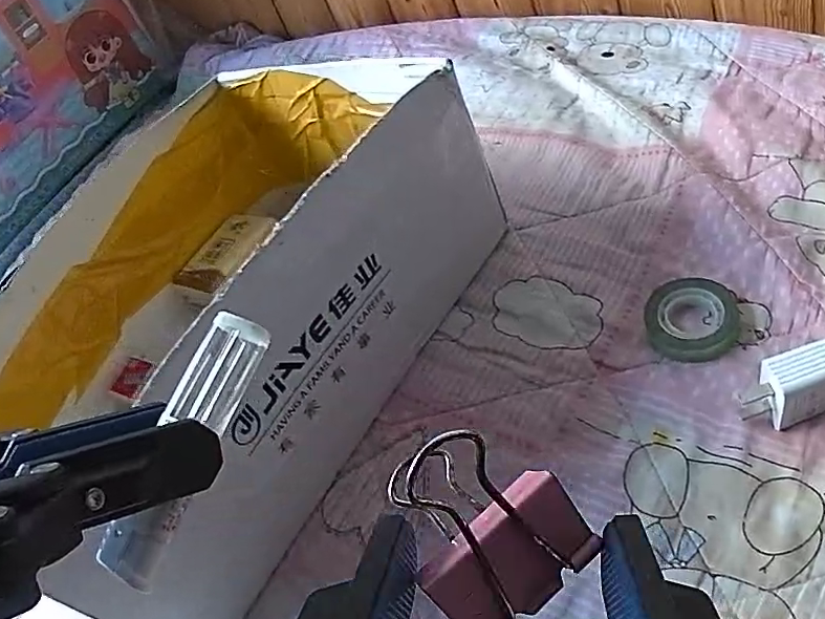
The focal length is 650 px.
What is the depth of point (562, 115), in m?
0.453
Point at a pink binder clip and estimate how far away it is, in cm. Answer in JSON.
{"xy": [497, 571], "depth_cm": 12.1}
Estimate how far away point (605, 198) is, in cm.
38.6
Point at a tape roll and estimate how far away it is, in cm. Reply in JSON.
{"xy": [690, 315], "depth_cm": 31.4}
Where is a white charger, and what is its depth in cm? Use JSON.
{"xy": [818, 377], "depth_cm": 24.7}
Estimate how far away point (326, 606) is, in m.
0.088
